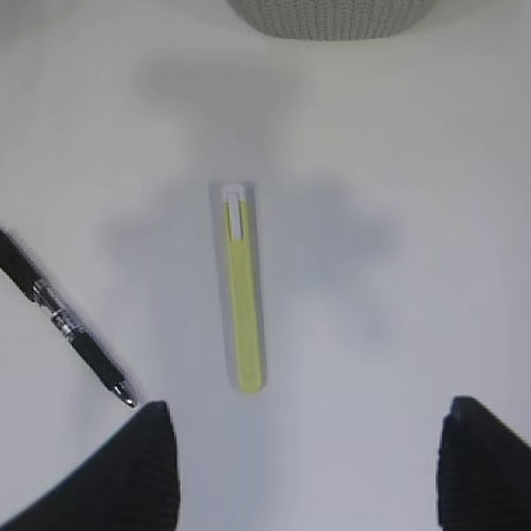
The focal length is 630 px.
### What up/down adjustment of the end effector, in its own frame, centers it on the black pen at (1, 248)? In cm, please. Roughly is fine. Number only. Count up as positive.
-7

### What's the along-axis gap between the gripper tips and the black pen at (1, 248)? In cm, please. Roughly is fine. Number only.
27

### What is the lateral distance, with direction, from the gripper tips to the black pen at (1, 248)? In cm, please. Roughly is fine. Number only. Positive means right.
-18

